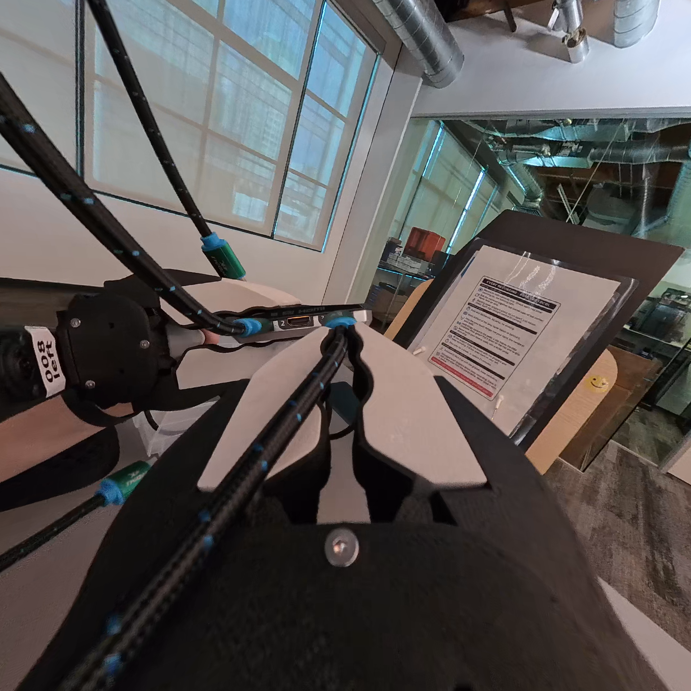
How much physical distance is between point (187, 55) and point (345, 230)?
202.7 centimetres

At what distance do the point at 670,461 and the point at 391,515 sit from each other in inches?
155.51

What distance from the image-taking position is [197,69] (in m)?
2.18

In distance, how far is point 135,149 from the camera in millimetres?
2161

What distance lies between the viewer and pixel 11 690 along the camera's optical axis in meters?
0.21

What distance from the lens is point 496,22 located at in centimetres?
249.3

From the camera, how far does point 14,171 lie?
1806 mm

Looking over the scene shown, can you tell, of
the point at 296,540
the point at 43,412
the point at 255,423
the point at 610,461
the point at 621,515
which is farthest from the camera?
the point at 610,461

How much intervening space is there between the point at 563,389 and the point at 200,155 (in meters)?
3.03

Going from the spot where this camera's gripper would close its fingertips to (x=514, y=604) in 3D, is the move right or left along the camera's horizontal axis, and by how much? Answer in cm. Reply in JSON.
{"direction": "right", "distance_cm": 2.7}

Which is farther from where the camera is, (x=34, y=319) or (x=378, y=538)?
(x=34, y=319)

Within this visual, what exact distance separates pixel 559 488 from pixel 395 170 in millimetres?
3447

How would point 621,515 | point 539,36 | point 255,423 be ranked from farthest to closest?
point 539,36
point 621,515
point 255,423

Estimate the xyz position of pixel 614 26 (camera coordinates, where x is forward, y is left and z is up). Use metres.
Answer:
(1.992, -1.846, 2.194)

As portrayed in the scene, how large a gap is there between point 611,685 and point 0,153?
9.899 feet

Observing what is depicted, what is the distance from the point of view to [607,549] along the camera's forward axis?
1.59 meters

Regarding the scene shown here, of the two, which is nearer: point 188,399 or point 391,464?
point 391,464

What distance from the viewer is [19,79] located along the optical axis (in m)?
1.71

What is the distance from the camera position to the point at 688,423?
14.540 feet

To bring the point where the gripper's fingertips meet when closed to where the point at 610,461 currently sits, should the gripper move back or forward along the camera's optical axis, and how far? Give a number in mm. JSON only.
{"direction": "forward", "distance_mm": 2471}

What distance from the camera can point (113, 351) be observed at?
187mm

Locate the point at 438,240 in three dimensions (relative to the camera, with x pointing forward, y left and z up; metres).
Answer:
(4.098, -1.315, 1.488)

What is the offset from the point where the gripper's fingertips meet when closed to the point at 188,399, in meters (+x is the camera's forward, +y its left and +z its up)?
(0.053, 0.106, -0.044)

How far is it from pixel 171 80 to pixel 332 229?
74.34 inches

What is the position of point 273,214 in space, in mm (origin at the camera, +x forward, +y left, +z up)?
(3065, 763, 1387)

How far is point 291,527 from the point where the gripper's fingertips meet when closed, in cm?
10.1
